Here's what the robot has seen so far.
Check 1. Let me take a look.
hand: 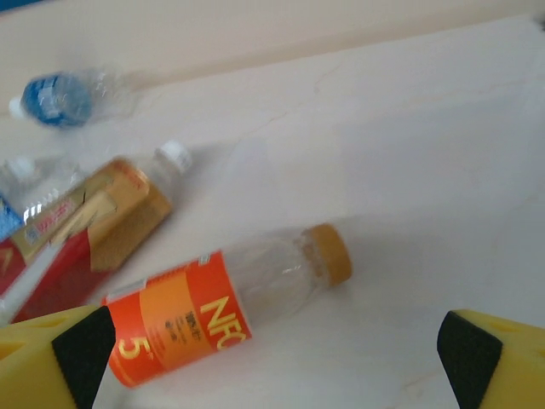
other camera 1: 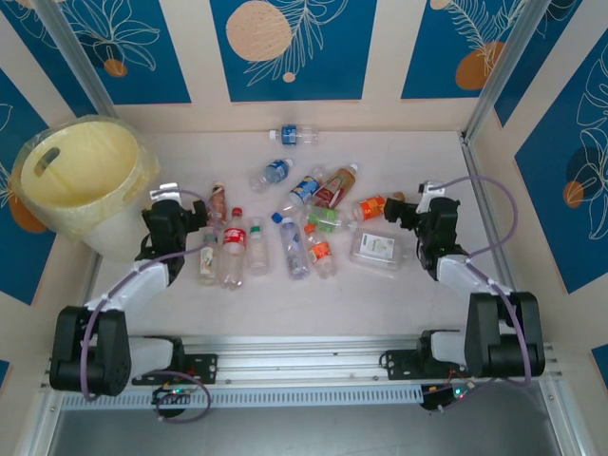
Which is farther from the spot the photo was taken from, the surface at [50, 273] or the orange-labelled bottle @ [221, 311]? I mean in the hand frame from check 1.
surface at [50, 273]

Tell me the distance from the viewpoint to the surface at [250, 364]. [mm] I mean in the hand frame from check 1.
213

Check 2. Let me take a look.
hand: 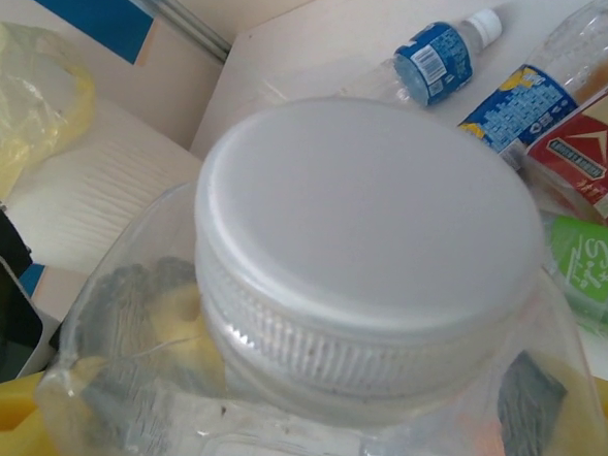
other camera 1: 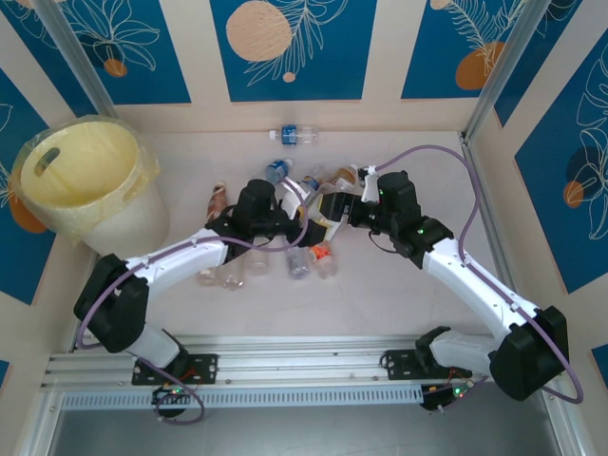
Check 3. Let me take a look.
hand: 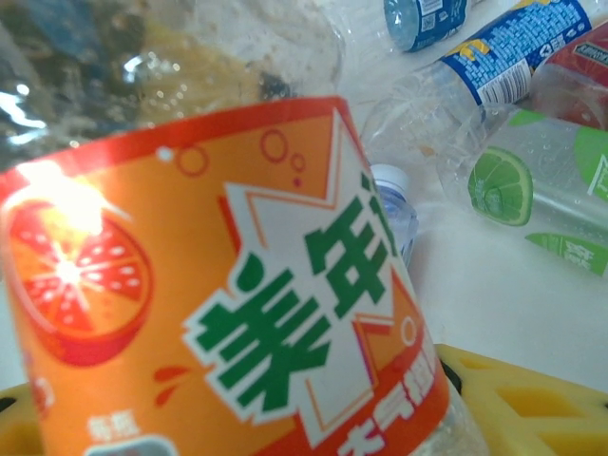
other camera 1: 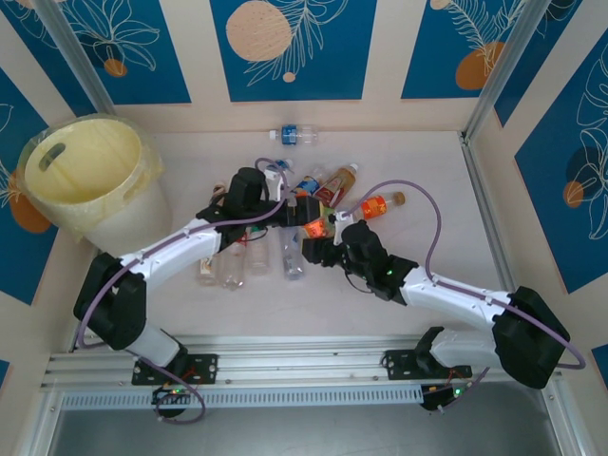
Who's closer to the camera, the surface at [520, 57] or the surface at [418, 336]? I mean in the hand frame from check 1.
surface at [418, 336]

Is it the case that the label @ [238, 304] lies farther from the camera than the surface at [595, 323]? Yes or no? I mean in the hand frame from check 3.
no

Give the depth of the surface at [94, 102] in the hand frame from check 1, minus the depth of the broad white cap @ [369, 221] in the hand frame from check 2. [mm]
362

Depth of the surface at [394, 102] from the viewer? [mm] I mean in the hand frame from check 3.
252

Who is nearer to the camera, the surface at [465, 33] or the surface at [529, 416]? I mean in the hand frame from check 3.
surface at [529, 416]

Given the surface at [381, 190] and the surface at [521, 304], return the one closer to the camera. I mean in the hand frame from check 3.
surface at [521, 304]

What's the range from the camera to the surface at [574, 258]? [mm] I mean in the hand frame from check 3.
185

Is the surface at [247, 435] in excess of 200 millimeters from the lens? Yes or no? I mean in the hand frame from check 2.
no

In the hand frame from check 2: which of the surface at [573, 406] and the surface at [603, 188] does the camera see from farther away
surface at [603, 188]

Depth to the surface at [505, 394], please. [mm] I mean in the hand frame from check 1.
70

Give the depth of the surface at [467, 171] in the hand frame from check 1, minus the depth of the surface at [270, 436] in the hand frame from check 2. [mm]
193

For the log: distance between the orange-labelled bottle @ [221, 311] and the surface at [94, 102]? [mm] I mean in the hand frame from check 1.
374

